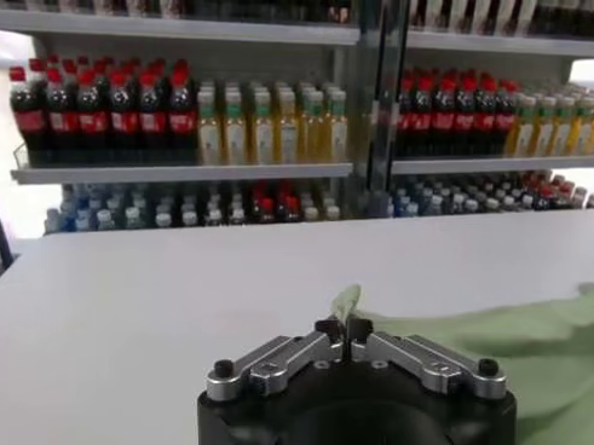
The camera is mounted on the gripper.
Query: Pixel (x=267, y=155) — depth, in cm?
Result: Close to 112.2 centimeters.
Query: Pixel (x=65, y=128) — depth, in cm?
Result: Close to 100.9 centimeters.
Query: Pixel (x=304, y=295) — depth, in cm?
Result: Close to 47.1 centimeters.
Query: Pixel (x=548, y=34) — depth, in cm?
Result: Close to 116.9 centimeters.
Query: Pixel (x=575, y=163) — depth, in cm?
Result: Close to 128.1 centimeters.
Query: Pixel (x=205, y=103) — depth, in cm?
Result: Close to 104.4 centimeters.
